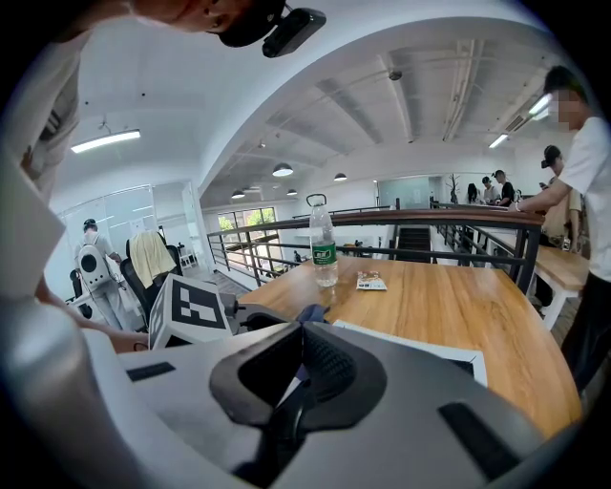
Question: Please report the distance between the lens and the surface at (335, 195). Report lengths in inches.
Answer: That's 232.1 in.

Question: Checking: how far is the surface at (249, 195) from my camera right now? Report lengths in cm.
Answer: Approximately 553.9 cm.

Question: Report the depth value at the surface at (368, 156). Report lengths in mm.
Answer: Around 4507 mm.

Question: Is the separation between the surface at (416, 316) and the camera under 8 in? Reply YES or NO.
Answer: NO

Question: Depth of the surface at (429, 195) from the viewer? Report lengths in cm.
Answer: Roughly 400.2 cm.

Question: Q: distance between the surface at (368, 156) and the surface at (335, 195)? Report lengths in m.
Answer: They're about 2.056 m apart.

